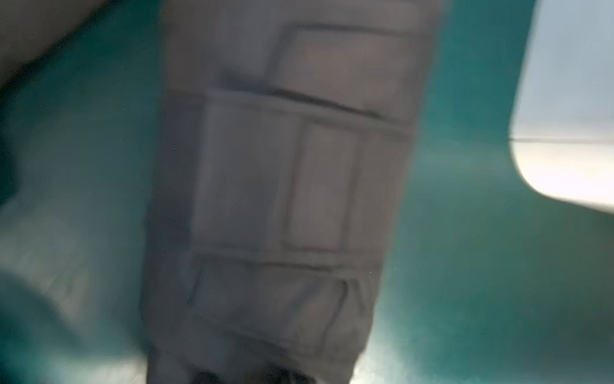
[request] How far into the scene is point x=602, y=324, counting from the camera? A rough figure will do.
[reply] The camera is 7 inches from point x=602, y=324.
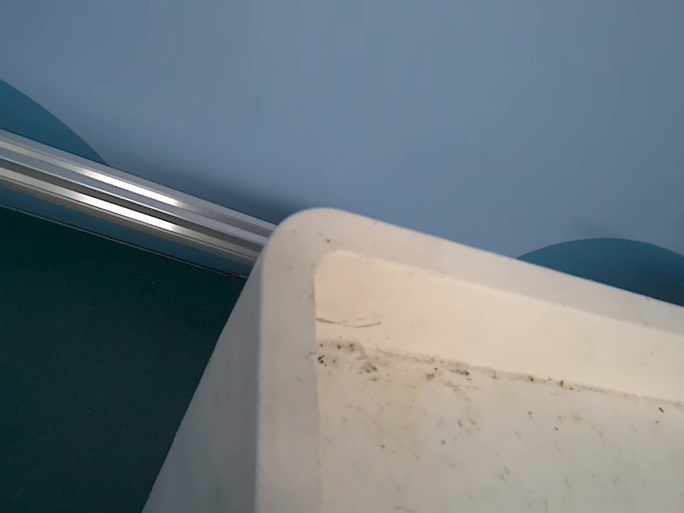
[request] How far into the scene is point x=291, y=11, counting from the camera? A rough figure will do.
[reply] The camera is 12 inches from point x=291, y=11.
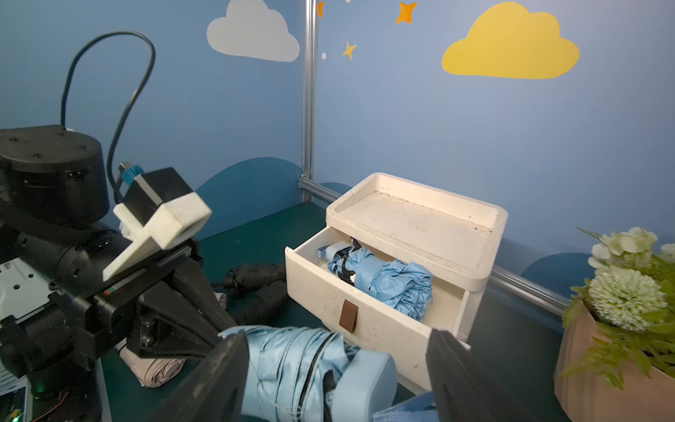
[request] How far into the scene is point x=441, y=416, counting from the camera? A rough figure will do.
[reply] The camera is 3 inches from point x=441, y=416.
